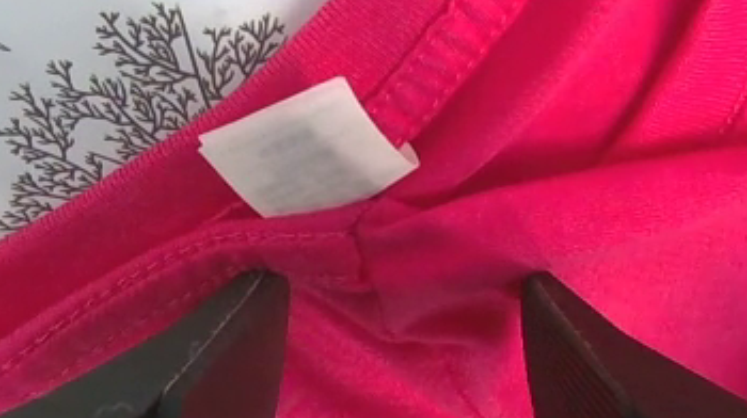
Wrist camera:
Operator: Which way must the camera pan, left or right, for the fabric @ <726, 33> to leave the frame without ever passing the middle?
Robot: left
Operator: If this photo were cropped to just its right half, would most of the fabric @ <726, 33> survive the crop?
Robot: yes
